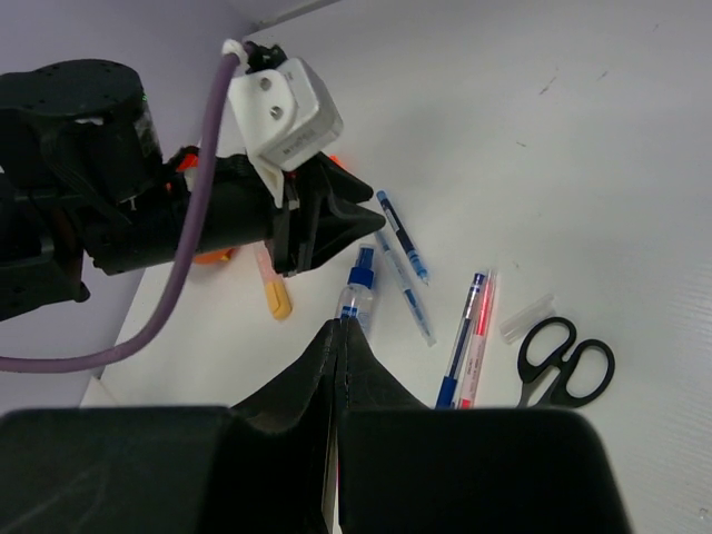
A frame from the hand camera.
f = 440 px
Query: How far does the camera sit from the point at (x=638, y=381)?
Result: From where the picture was taken, the point at (x=638, y=381) is about 26 cm away.
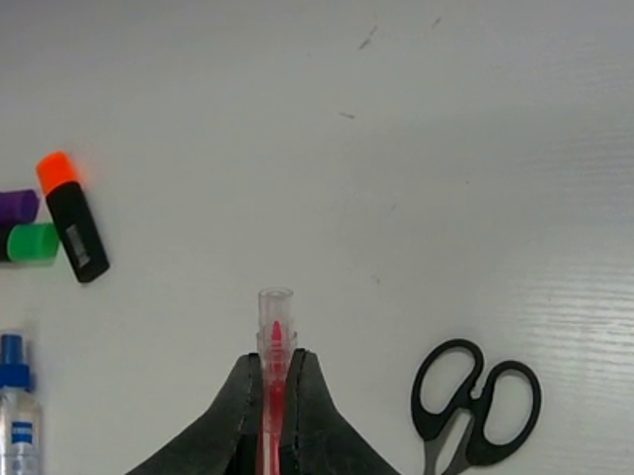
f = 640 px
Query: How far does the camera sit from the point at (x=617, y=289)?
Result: From where the picture was taken, the point at (x=617, y=289) is about 29 cm away.
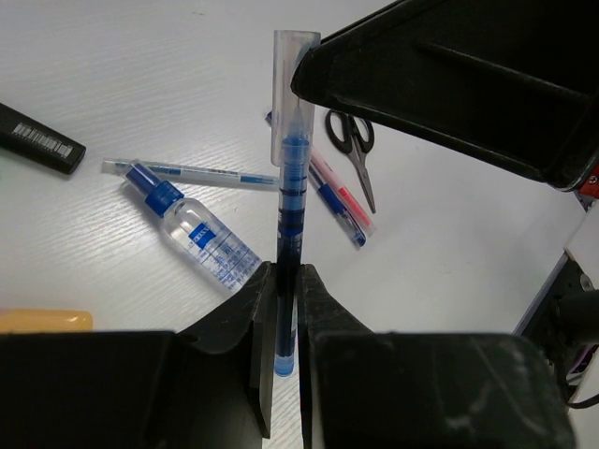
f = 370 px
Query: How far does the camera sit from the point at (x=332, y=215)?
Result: From where the picture was taken, the point at (x=332, y=215) is about 34 cm away.
